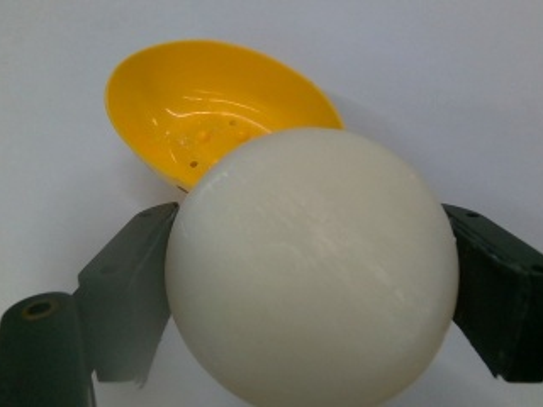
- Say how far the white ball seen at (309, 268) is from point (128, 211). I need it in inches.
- 7 inches.
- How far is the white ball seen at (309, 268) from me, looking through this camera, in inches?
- 3 inches.
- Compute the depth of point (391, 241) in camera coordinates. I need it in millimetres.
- 73 millimetres.
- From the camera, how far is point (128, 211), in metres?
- 0.22 metres.
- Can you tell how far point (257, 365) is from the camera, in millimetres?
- 70 millimetres.
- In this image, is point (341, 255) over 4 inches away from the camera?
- No.
